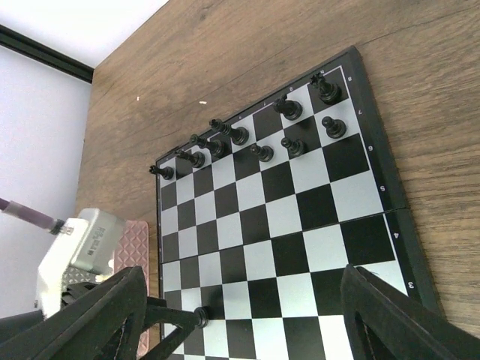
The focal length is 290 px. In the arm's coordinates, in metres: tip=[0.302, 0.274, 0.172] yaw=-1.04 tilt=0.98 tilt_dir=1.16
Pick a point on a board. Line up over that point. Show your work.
Board: pixel (259, 238)
Going straight down, the gripper lands at: (380, 277)
Gap right in the image ≈ -0.099 m
Gap up in the image ≈ 0.033 m
Image right, in the arm's axes = (cos(yaw), sin(yaw)) = (cos(-1.04), sin(-1.04)) = (0.506, -0.862)
Image up, in the arm's axes = (-sin(yaw), cos(yaw)) = (0.862, 0.506)
Move = gap right · image right + gap up · image up = -0.099 · (0.506, -0.862) + 0.033 · (0.862, 0.506) = (-0.022, 0.102) m
Goal = tip + move = (0.302, 0.274) + (-0.022, 0.102) = (0.280, 0.376) m
Distance to move = √((-0.022)² + 0.102²) = 0.104 m
Lined up before the move (within 0.02 m)? 0.104 ≥ 0.02, so no
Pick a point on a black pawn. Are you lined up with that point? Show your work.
Black pawn: pixel (335, 127)
Going straight down, the gripper lands at: (380, 277)
Gap right in the image ≈ -0.015 m
Gap up in the image ≈ 0.112 m
Image right, in the arm's axes = (cos(yaw), sin(yaw)) = (cos(-1.04), sin(-1.04)) = (0.506, -0.862)
Image up, in the arm's axes = (-sin(yaw), cos(yaw)) = (0.862, 0.506)
Move = gap right · image right + gap up · image up = -0.015 · (0.506, -0.862) + 0.112 · (0.862, 0.506) = (0.089, 0.070) m
Goal = tip + move = (0.302, 0.274) + (0.089, 0.070) = (0.391, 0.344) m
Distance to move = √(0.089² + 0.070²) = 0.113 m
Lined up (within 0.02 m)? 0.113 ≥ 0.02, so no
